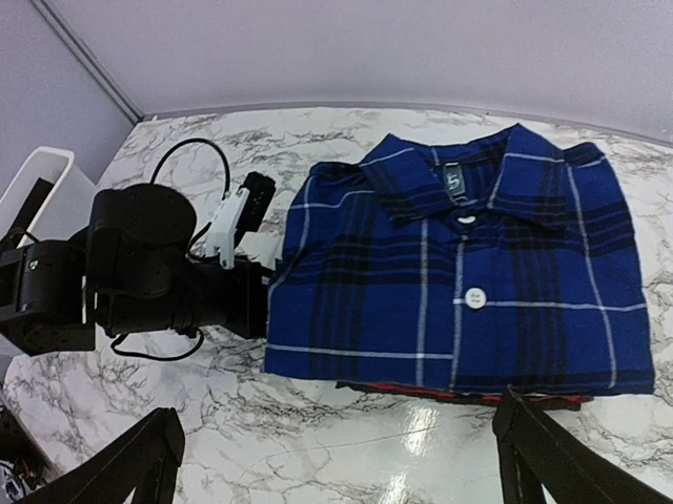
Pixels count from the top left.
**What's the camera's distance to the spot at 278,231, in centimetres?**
46.6

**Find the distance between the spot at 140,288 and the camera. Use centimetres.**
22.1

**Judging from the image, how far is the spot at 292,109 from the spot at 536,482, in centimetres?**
60.8

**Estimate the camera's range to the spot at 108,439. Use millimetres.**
388

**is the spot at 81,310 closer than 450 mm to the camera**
yes

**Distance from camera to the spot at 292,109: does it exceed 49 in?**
no

